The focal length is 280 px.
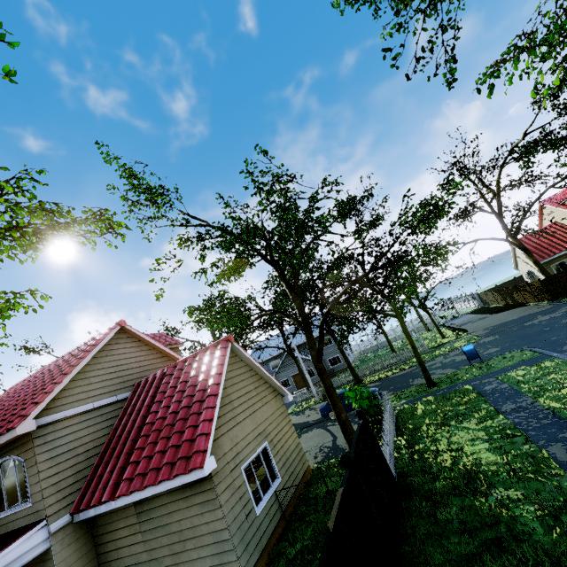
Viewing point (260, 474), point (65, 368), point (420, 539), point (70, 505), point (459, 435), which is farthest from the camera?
point (260, 474)

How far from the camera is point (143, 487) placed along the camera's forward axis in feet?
25.6

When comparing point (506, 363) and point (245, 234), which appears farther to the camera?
point (506, 363)

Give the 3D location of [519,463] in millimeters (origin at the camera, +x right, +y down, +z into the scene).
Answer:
(6337, 4839, 7609)

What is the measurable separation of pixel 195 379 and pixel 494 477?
9.35 metres

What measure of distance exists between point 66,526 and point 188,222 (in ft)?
34.0

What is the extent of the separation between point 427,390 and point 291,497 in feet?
34.9

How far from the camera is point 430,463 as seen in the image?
29.8 feet

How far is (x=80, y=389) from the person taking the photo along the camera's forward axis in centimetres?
1063

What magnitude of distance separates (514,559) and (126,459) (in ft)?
33.1

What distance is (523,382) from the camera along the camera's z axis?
12.4m

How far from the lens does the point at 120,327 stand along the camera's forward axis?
43.5ft

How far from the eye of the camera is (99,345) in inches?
466

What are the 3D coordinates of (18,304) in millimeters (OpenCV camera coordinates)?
(-10149, 796, 10844)

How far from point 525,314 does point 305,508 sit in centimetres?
2726

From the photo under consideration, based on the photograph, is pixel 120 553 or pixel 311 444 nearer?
pixel 120 553

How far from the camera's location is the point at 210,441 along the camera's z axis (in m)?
7.91

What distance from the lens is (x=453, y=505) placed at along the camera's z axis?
6992 millimetres

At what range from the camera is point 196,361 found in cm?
1123

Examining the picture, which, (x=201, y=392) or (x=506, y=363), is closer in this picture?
(x=201, y=392)

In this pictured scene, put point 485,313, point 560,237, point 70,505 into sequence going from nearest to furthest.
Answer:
point 70,505, point 560,237, point 485,313

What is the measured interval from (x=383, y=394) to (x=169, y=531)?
659 inches

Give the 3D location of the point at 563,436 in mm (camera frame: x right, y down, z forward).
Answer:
(7847, 4277, 7934)
